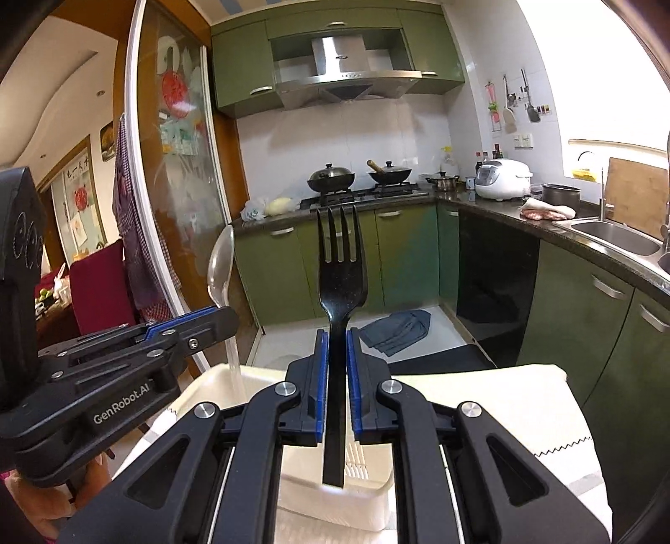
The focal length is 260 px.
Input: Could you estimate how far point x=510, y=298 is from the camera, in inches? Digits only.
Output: 34.9
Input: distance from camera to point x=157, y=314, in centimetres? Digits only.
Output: 102.7
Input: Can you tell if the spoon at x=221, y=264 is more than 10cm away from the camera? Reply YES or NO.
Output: YES.
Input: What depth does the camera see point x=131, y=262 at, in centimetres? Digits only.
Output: 91.3
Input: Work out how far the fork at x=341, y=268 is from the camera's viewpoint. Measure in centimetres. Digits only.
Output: 13.4
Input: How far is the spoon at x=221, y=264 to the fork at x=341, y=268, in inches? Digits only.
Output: 2.8
